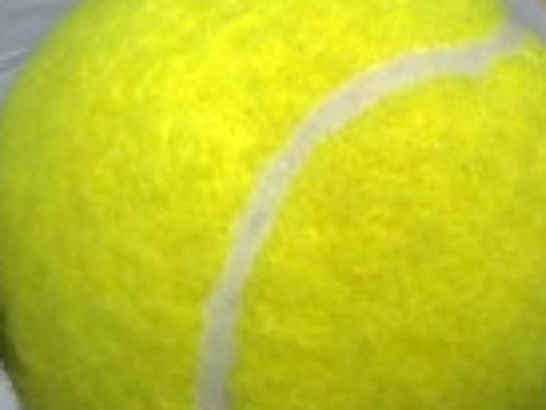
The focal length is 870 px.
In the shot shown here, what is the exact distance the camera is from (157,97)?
0.072m

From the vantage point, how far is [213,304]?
70mm

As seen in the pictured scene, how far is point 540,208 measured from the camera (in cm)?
7.8

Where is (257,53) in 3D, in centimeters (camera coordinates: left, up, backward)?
(0.1, 1.3, -7.3)

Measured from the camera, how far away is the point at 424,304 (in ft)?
0.238

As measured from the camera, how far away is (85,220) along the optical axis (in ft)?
0.242

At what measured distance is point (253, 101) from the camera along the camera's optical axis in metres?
0.071

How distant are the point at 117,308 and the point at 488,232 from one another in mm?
32

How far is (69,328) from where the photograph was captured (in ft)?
0.250

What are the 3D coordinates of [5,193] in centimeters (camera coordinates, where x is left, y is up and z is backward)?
(2.5, 0.1, -8.1)

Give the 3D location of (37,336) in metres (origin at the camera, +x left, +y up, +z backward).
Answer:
(0.021, -0.012, -0.079)

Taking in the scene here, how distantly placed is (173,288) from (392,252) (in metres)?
0.018

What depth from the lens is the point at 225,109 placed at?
0.071 m

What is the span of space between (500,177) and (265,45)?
23 mm

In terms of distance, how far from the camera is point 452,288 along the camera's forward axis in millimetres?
73
